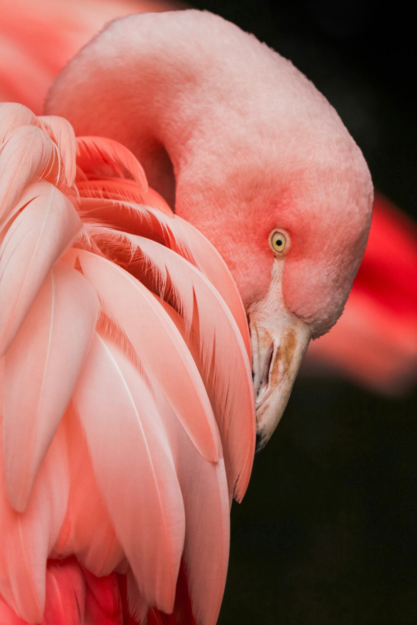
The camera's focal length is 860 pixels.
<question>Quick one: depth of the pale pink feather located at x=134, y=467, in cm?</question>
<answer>Roughly 37.4 cm.</answer>
